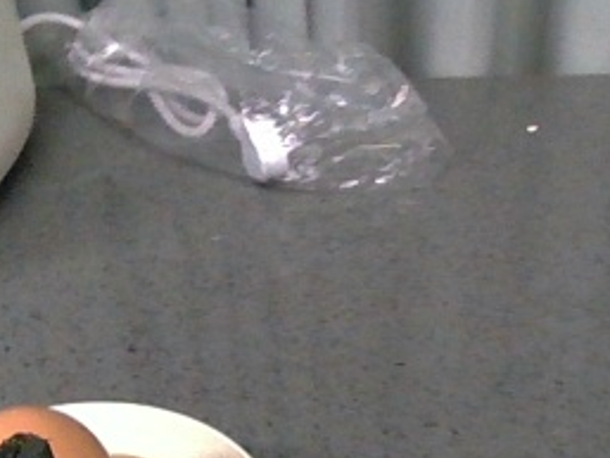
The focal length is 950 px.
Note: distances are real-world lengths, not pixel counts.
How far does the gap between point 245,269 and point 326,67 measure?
0.421ft

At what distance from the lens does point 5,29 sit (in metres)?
0.483

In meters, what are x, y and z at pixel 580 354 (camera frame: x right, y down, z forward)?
(0.112, 0.051, 0.379)

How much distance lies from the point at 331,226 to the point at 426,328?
3.80 inches

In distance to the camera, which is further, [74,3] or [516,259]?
[74,3]

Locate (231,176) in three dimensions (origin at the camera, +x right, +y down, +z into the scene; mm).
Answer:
(-40, -29, 528)

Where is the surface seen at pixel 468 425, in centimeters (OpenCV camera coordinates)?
(6.1, 7.3, 34.5)

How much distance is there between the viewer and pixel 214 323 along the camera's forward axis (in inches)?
15.99

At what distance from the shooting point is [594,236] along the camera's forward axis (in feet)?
1.510

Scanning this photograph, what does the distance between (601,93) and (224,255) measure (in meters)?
0.304

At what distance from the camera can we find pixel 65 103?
62.6cm

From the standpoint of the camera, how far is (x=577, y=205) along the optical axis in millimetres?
488

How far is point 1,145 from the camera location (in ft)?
1.550

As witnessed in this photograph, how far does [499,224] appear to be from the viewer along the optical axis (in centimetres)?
47.3

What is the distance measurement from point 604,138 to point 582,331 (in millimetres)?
200

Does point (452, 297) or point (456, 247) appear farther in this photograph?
point (456, 247)

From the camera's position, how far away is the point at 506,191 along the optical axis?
50.3cm

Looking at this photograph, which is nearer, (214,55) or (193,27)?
(214,55)

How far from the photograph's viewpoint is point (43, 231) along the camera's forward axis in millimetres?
480

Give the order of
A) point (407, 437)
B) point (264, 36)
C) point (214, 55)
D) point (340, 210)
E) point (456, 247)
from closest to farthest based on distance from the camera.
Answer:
1. point (407, 437)
2. point (456, 247)
3. point (340, 210)
4. point (214, 55)
5. point (264, 36)

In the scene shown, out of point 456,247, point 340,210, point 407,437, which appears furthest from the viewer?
point 340,210

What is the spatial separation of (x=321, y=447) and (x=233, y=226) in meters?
0.166

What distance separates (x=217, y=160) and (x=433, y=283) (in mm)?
166
